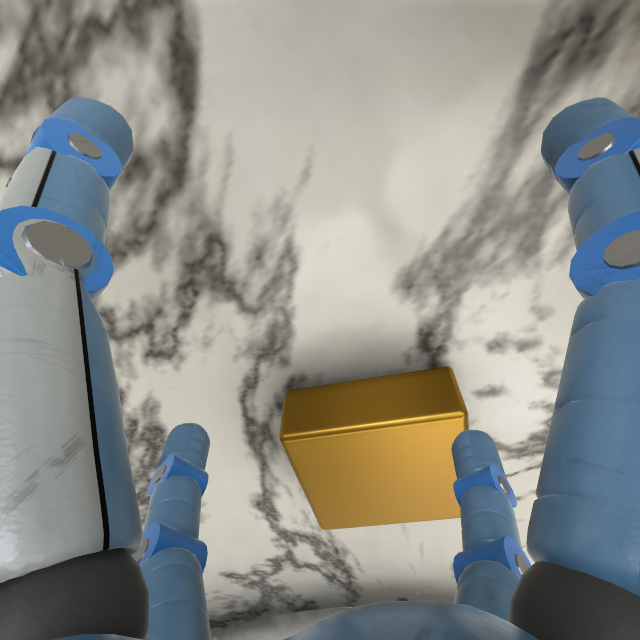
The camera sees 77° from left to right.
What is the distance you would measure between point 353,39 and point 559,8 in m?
0.069

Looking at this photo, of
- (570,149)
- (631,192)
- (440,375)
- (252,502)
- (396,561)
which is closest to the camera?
(631,192)

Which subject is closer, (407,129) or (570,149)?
(570,149)

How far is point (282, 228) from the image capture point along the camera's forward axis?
183 millimetres

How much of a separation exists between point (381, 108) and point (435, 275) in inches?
3.13

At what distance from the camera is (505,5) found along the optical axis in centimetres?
13.4

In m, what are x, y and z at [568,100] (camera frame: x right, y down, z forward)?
(0.093, -0.083, 0.150)

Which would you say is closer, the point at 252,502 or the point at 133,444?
the point at 133,444

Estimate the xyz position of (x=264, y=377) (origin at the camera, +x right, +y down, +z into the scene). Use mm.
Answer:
(-33, 34, 238)

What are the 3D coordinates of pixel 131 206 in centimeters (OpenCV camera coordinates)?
(-8.5, -5.1, 17.9)

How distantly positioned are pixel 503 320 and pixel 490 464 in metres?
0.086

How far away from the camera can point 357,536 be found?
344 mm

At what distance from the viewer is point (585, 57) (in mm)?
142

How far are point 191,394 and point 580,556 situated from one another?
0.235 meters

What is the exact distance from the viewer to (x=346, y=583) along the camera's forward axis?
1.308 ft

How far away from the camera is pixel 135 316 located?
21.5cm

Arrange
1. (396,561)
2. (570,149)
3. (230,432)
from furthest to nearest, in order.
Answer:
(396,561) → (230,432) → (570,149)

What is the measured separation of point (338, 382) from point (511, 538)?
12.9 cm

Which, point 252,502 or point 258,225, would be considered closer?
point 258,225

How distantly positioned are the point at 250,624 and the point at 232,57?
1.728 ft

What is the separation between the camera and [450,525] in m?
0.328

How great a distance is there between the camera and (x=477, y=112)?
153mm

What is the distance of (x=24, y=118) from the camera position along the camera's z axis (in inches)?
6.28
